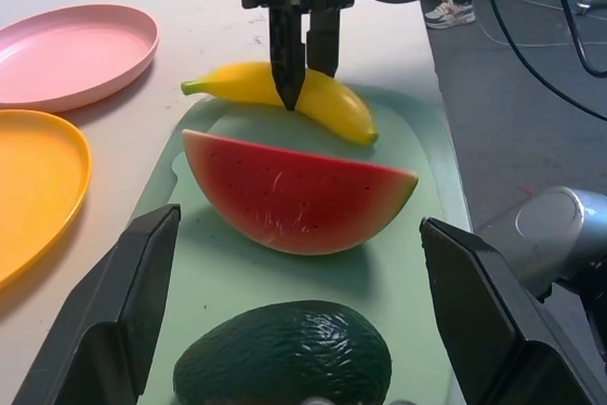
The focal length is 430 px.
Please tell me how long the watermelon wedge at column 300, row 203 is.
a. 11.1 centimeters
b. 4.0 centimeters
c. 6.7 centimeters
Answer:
a.
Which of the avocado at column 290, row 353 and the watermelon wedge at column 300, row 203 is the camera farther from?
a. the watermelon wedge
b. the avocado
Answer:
a.
